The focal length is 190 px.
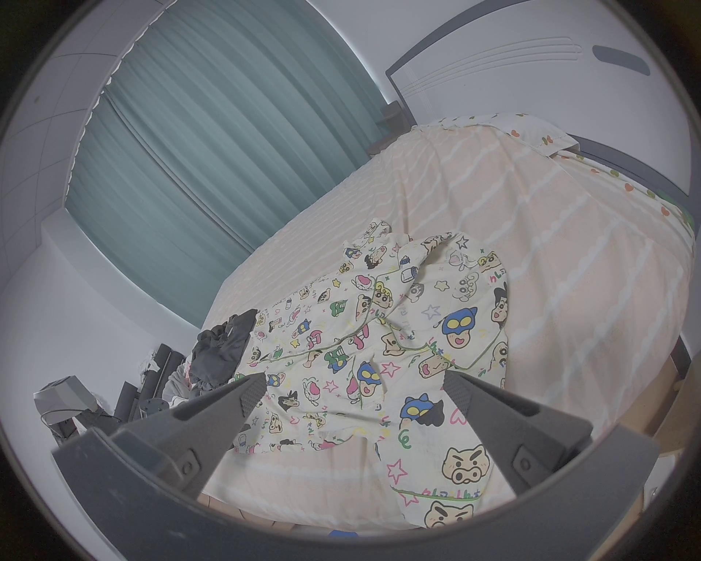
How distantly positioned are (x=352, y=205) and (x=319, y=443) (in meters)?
0.780

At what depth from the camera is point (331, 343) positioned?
0.349 meters

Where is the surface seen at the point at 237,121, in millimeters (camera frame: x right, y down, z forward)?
(-866, -1219, 1040)

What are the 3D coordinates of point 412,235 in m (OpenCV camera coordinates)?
(0.145, -0.102, 0.417)

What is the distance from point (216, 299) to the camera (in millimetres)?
1293

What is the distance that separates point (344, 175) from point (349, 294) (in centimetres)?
143.2

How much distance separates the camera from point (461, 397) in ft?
0.235

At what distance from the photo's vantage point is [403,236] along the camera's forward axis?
0.380 m

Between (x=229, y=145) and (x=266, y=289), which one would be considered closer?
(x=266, y=289)

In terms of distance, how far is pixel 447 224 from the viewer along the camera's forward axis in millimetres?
361

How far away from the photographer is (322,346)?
14.01 inches

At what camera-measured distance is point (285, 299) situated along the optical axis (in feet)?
1.859

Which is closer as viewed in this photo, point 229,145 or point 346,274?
point 346,274

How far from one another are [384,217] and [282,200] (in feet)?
4.317

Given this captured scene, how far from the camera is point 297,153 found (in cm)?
130.8

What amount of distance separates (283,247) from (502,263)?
96.3 cm

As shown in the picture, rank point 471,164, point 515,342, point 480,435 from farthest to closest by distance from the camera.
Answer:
point 471,164
point 515,342
point 480,435

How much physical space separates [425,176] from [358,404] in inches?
22.08

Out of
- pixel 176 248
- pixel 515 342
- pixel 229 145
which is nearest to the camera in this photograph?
pixel 515 342

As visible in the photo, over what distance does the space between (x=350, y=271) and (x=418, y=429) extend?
1.115ft

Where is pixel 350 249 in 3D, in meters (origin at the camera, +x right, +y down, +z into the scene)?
(0.003, -0.080, 0.489)

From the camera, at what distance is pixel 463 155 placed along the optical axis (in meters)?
0.355

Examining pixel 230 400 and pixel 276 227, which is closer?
pixel 230 400
